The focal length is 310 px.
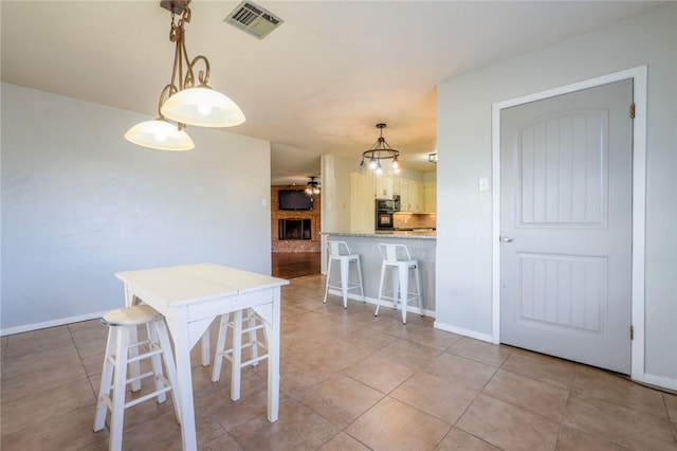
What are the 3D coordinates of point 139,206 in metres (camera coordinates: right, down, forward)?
(-2.46, -0.23, 3.77)

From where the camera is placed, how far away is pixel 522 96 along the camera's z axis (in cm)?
252

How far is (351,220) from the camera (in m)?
6.85

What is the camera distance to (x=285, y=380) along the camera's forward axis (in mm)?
2133

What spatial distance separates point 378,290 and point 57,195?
3.79 m

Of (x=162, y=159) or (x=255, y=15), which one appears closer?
(x=255, y=15)

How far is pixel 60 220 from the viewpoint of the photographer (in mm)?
3270

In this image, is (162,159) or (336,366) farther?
(162,159)

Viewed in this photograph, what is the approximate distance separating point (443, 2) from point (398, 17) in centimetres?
29

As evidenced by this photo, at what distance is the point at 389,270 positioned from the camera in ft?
13.0

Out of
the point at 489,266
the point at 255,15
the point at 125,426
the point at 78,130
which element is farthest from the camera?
the point at 78,130

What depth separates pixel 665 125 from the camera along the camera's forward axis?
6.42 feet

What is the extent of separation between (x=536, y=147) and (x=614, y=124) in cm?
47

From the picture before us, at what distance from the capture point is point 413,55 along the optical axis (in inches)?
98.3

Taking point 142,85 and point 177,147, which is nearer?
point 177,147

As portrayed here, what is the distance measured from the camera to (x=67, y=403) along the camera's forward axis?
187cm

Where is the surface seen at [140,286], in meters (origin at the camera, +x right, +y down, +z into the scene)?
(-1.08, 0.33, 1.67)

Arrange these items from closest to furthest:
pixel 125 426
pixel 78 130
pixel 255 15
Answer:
pixel 125 426 < pixel 255 15 < pixel 78 130

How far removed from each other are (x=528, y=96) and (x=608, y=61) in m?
0.50

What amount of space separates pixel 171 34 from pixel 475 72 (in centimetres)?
244

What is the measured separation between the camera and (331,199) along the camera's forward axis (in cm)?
638

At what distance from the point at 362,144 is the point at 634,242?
414 centimetres

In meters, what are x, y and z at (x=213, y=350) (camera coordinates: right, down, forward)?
(-1.08, 1.08, 2.63)
